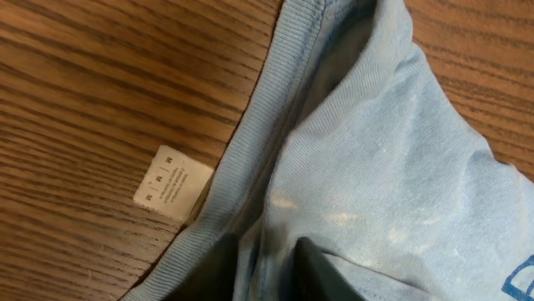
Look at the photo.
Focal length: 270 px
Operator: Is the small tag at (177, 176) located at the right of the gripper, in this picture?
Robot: no
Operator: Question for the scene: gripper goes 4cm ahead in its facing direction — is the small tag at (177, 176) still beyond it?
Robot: no
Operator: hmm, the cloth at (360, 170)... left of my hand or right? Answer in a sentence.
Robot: The lateral correction needed for the cloth at (360, 170) is to the right.
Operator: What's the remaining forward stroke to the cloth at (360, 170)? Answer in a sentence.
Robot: Counting only the direction the gripper points, the cloth at (360, 170) is ahead of the jaw tips by 2.6cm.
